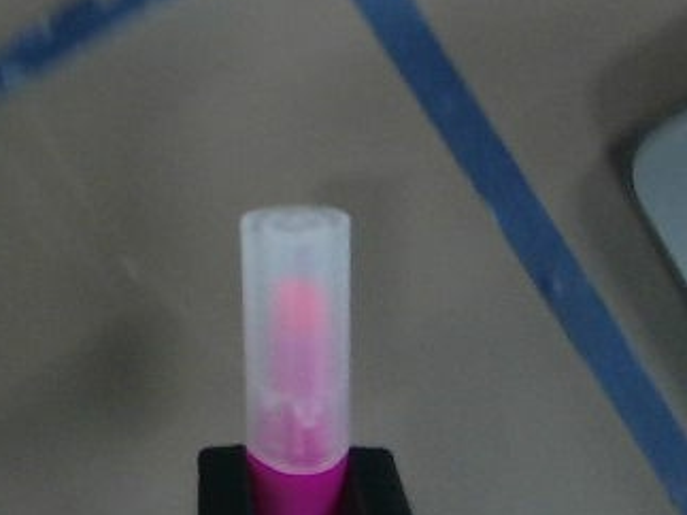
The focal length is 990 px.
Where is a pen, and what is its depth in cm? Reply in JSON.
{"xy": [294, 247], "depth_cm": 14.4}
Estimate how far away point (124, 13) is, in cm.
19.8
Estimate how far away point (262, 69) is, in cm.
20.0
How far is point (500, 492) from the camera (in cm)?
22.2
